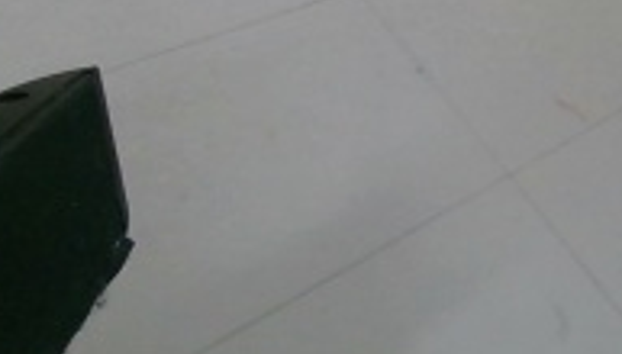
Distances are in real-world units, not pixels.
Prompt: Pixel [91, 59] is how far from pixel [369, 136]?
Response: ~0.089 m

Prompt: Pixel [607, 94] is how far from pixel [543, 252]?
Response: ~0.077 m

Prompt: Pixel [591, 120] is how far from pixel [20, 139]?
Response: ~0.213 m

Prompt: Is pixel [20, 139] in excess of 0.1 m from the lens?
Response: No

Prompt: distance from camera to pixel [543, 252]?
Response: ~0.212 m

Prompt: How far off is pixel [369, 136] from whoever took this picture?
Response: ~0.227 m

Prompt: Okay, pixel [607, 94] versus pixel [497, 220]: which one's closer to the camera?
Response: Pixel [497, 220]

